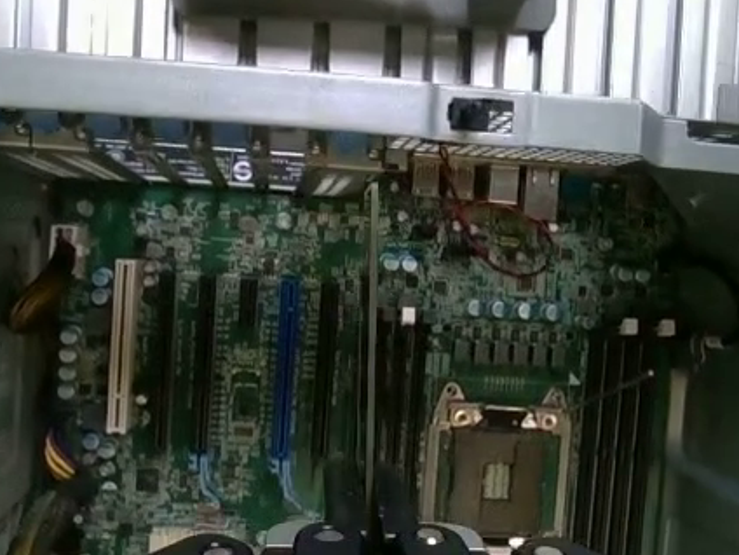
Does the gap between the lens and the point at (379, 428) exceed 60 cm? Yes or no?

no

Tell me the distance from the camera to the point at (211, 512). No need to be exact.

34 cm

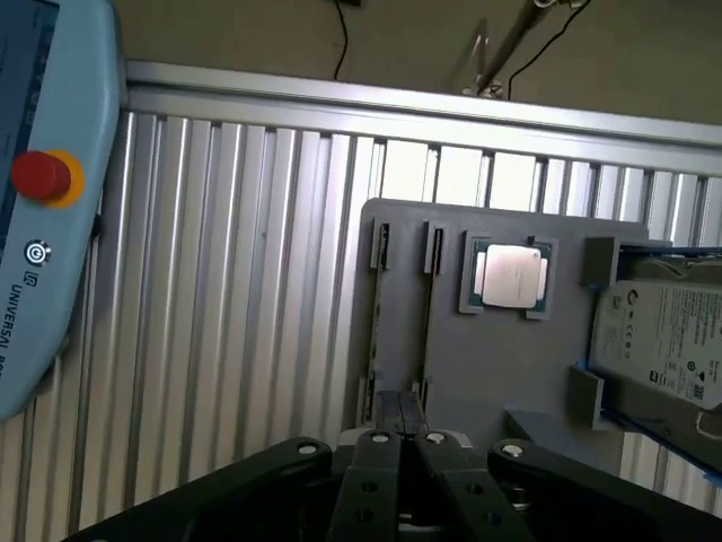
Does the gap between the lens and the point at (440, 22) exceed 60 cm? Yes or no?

yes

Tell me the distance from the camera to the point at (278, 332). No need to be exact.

33 cm

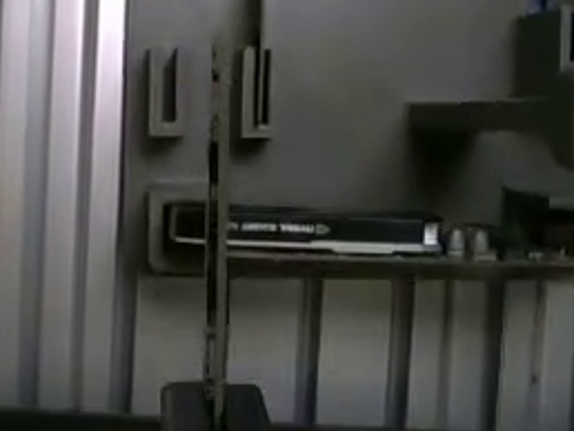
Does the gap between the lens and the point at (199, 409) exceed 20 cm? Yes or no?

no

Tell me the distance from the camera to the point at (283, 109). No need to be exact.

36 cm

